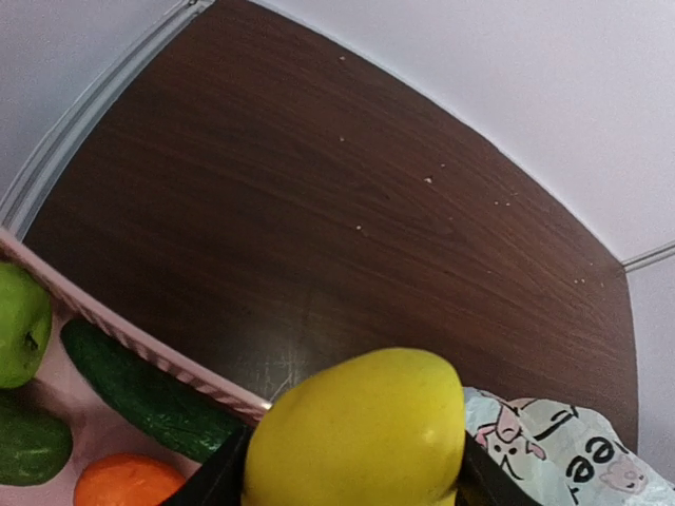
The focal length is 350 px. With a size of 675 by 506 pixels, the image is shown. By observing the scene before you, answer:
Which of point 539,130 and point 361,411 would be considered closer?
point 361,411

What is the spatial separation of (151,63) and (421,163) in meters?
0.346

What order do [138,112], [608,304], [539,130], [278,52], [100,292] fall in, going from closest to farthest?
[100,292] → [138,112] → [278,52] → [539,130] → [608,304]

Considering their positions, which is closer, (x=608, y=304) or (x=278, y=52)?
(x=278, y=52)

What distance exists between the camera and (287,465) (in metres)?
0.064

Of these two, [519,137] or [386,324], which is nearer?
[386,324]

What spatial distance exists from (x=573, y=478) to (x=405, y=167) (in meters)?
0.370

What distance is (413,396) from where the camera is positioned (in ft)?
0.233

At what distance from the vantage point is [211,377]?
166 mm

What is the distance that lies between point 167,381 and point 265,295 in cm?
11.0

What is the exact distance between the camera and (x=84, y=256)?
0.721 ft

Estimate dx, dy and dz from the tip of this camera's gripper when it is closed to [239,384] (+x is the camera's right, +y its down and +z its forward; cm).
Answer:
(-8.2, 3.9, 15.8)

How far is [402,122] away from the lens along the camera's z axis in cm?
45.3

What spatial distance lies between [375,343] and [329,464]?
26.2cm

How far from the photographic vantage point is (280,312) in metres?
0.286

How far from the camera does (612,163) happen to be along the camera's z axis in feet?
1.809

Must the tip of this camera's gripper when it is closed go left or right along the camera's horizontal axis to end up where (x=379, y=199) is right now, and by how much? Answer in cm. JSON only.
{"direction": "right", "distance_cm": 3.5}

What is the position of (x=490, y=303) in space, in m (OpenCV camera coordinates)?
(0.182, 0.050, 0.420)

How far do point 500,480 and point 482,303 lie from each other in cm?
37.3

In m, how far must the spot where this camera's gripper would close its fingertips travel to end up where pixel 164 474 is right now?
0.144

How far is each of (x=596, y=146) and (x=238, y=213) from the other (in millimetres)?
636

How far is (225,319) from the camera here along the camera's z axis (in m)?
0.261

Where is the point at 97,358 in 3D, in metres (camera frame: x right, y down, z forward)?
(-0.155, 0.059, 0.178)

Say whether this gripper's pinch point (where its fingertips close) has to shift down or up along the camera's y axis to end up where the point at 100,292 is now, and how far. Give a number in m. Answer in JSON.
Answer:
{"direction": "up", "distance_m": 0.031}

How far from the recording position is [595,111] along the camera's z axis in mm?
470

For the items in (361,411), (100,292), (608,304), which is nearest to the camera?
(361,411)

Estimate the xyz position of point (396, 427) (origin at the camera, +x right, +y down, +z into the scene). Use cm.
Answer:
(1.0, 3.3, 6.6)
